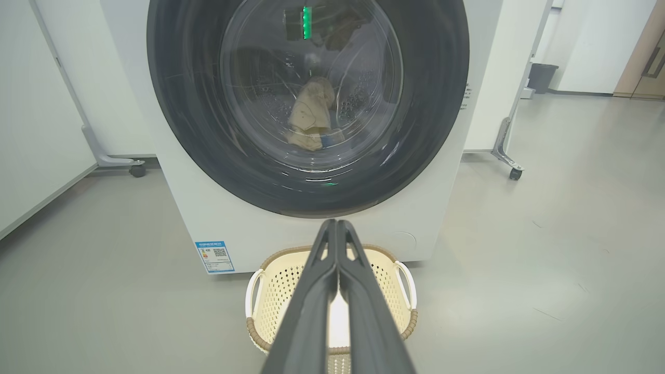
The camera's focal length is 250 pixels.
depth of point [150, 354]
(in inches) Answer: 16.3
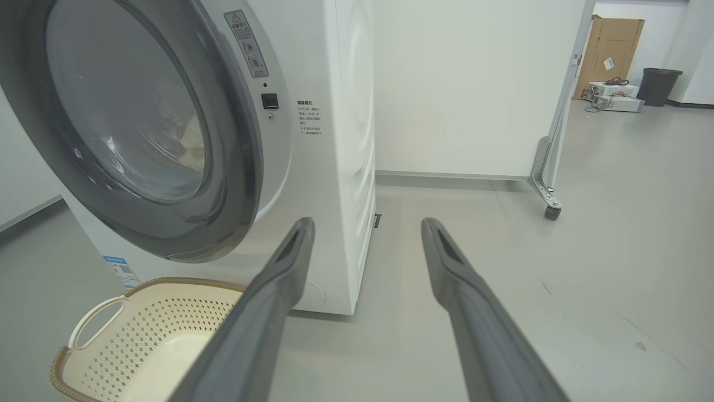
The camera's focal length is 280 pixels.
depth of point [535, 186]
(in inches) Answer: 36.1
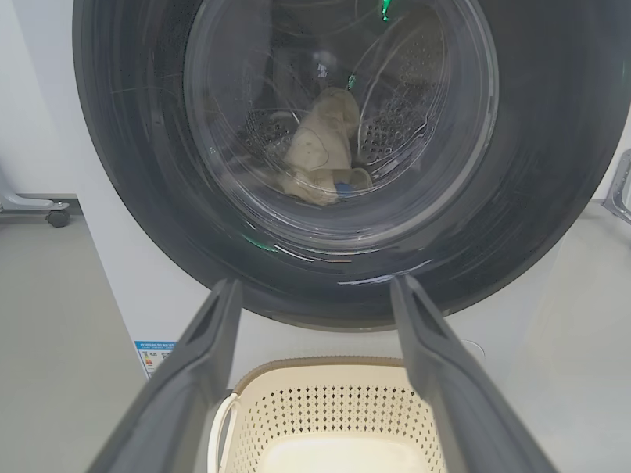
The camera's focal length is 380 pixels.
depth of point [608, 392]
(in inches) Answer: 27.5
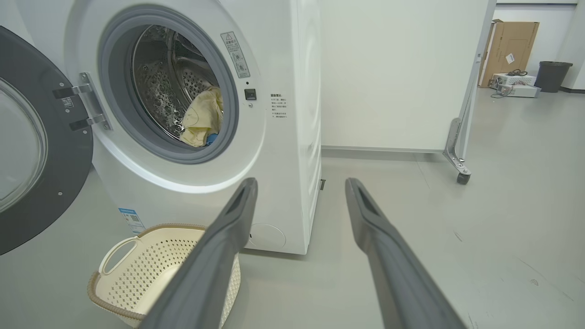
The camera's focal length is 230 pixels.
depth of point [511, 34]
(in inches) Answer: 83.2
